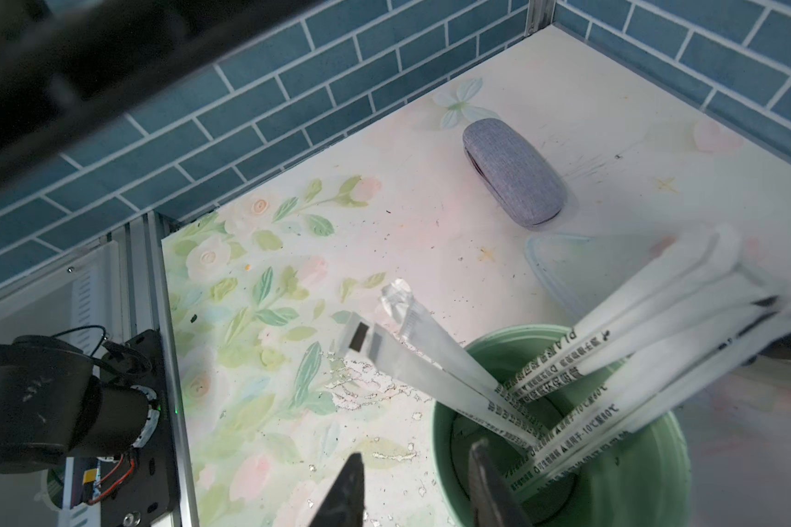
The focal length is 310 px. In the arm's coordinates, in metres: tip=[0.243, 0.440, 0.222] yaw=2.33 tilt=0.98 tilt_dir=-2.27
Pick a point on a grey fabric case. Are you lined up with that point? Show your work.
Grey fabric case: pixel (525, 184)
Spot straight below the gripper: (426, 466)
Offset right in the image ≈ 0.103 m
Offset up in the image ≈ 0.259 m
Image right, in the arm's axes = (cos(yaw), sin(yaw)) = (cos(2.33), sin(2.33)) = (-0.688, 0.725)
Image up, in the arm's axes = (-sin(yaw), cos(yaw)) = (-0.725, -0.688)
Move = offset right * image right + offset up * image up = 0.103 * (-0.688, 0.725) + 0.259 * (-0.725, -0.688) = (-0.259, -0.104) m
Goal = tip + move = (0.243, 0.440) + (-0.259, -0.104) = (-0.016, 0.336) m
Length of the move = sqrt((-0.259)^2 + (-0.104)^2) = 0.279 m
Lined up (within 0.02 m)? 0.279 >= 0.02, so no
